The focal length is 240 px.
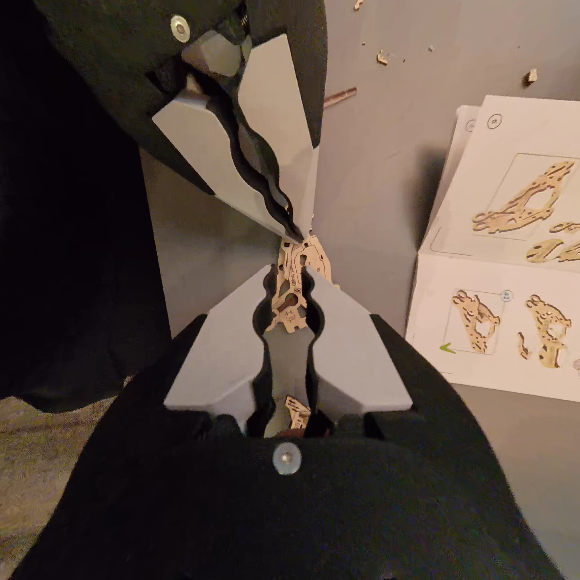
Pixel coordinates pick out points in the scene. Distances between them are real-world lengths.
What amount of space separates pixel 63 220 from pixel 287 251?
0.167 meters

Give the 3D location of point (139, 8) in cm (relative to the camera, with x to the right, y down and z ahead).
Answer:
(-4.6, -8.7, 7.5)

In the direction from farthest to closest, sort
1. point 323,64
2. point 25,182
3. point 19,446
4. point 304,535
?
point 19,446, point 25,182, point 323,64, point 304,535

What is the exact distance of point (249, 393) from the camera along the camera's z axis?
2.69 inches

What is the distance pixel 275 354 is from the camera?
184 mm

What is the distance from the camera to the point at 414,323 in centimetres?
17.4

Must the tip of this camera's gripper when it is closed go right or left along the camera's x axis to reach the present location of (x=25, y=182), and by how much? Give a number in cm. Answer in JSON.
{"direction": "left", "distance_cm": 17.0}

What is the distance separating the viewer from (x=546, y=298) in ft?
0.543

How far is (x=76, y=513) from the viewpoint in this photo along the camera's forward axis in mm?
45

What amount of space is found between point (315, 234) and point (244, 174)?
0.228 feet

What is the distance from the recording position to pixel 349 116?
0.566 feet

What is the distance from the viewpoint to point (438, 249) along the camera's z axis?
0.168 m

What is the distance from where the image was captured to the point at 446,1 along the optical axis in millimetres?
164

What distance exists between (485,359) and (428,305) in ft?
0.181

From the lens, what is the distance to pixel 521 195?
141 millimetres

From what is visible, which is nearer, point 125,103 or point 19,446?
point 125,103

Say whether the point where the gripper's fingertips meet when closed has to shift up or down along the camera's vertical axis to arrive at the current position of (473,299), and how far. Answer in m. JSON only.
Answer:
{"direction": "down", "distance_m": 0.022}

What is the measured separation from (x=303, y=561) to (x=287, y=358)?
0.146m

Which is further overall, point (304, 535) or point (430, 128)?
point (430, 128)

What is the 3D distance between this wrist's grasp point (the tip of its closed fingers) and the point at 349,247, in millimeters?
52

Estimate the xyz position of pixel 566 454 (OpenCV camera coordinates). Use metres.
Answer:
(0.193, 0.115, 0.170)

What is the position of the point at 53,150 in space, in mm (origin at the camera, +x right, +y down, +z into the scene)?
(-163, -96, 168)

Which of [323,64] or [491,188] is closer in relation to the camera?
[323,64]

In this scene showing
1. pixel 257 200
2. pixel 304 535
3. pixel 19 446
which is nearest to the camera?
pixel 304 535

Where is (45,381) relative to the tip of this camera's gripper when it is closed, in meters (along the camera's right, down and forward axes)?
(-0.236, 0.103, 0.082)

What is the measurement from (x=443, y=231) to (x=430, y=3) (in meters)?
0.156

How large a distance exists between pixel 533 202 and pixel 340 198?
112 millimetres
